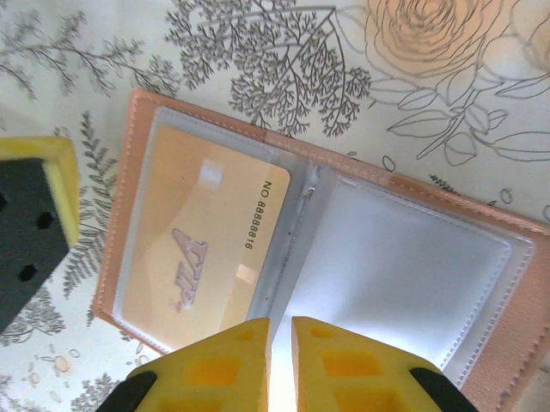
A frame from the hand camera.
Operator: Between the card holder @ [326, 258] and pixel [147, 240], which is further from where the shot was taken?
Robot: pixel [147, 240]
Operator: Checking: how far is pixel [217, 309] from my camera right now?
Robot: 13.8 cm
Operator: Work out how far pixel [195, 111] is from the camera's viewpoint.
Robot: 12.8 cm
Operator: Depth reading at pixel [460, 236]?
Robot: 10.3 cm
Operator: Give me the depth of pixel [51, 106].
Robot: 15.2 cm
